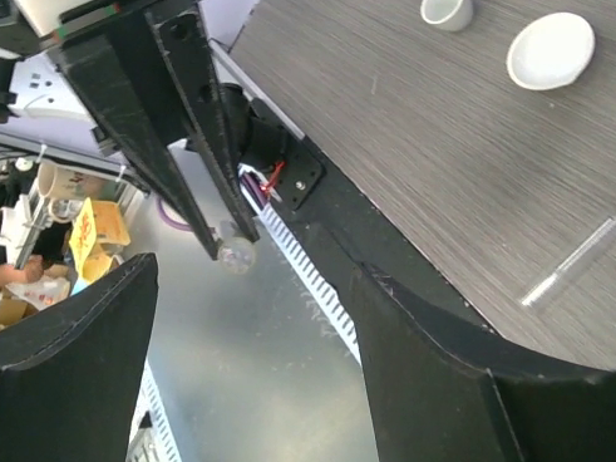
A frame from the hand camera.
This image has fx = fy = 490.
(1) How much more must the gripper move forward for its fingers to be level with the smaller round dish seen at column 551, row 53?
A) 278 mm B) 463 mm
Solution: A) 278 mm
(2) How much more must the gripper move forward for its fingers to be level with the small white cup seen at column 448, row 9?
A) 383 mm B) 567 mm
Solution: A) 383 mm
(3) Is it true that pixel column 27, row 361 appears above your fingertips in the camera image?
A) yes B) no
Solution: B) no
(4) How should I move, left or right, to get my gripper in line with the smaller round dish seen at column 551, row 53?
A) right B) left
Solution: A) right
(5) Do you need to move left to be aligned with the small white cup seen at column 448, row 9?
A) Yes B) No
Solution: B) No
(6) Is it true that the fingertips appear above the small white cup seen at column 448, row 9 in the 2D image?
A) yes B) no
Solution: B) no
